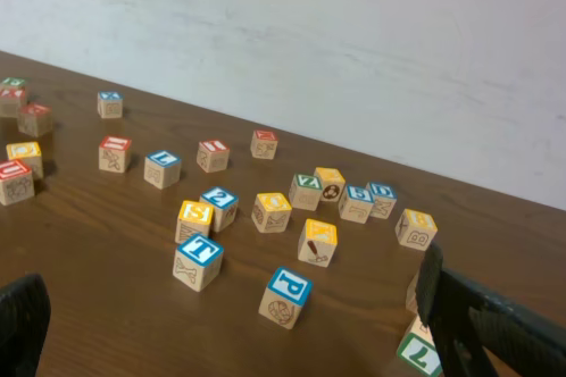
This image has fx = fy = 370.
**Give the horizontal offset in the image from the fingertips to the cube near (200, 252). Answer in a sentence.**
To be in line with the cube near (200, 252), the fingertips should slide 1.0 in left.

**Give the horizontal offset in the image from the fingertips to the pale block near (417, 228). Answer in a sentence.**
To be in line with the pale block near (417, 228), the fingertips should slide 8.0 in right.

**Determine the axial distance between the fingertips and the cube near (200, 252). Answer in a sentence.**
Counting only the direction the gripper points, the cube near (200, 252) is ahead of the jaw tips by 6.9 in.

**How far does the hand have to reach forward to get level with the pale block near (417, 228)? Answer in a sentence.**
The pale block near (417, 228) lies ahead of the gripper tips, along the gripper axis, by 10.6 in.

